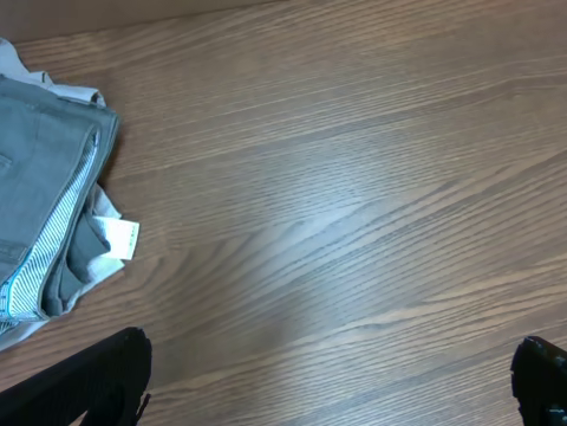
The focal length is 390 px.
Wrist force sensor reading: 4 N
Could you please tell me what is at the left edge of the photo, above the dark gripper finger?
It is a folded piece of grey fabric, which looks like a garment.

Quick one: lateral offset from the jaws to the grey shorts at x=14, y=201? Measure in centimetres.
left by 25.5 cm

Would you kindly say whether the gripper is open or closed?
It is open.

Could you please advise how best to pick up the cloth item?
Pinch a folded edge gently.

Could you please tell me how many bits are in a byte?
Eight bits.

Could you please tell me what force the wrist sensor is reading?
4 N

